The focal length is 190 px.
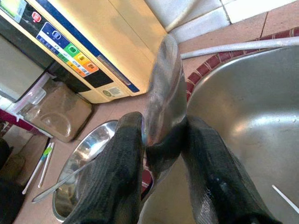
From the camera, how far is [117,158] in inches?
2.41

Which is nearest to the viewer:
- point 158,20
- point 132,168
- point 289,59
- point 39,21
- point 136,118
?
point 132,168

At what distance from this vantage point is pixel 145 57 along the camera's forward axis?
1.038 ft

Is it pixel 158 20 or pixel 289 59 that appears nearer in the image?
pixel 289 59

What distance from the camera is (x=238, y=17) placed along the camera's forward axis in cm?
30.9

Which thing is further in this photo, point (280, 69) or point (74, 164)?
point (74, 164)

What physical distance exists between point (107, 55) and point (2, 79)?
26.0 centimetres

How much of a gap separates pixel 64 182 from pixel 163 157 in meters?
0.283

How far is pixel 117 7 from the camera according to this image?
288 mm

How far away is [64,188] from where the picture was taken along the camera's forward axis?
30.5 cm

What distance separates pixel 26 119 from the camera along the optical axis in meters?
0.415

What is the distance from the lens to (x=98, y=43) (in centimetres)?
26.8

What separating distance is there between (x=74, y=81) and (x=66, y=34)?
143mm

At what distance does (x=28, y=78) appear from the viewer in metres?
0.411

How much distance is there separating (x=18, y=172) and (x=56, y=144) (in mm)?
188

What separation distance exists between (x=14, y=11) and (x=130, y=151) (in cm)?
33.1

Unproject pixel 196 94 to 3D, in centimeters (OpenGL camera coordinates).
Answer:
(7.6, 2.3, -29.8)

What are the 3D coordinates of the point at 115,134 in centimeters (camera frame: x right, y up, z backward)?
(-1.3, -1.0, -7.4)

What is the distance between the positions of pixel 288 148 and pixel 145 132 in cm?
31.5

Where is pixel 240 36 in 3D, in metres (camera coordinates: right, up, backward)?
(0.142, 0.113, -0.287)

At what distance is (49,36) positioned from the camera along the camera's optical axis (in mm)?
293

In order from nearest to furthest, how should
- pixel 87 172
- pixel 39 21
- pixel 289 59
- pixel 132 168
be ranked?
1. pixel 132 168
2. pixel 289 59
3. pixel 39 21
4. pixel 87 172

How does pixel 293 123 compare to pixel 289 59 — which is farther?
pixel 293 123
